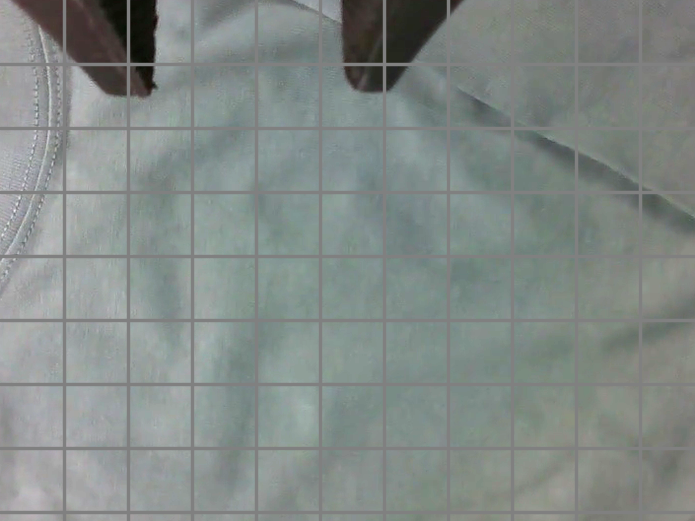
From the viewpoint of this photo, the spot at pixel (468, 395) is two hundred sixty-seven millimetres away.
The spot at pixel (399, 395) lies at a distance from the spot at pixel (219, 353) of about fifty-five millimetres.
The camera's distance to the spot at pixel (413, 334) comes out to two hundred sixty-five millimetres.
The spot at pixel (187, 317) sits two hundred sixty-three millimetres from the camera.
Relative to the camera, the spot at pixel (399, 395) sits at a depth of two hundred sixty-seven millimetres.
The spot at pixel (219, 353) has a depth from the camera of two hundred sixty-five millimetres.
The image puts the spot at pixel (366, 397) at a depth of two hundred sixty-seven millimetres.
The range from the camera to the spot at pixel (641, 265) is two hundred sixty-four millimetres.
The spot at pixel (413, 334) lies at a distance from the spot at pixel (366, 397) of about twenty-four millimetres.
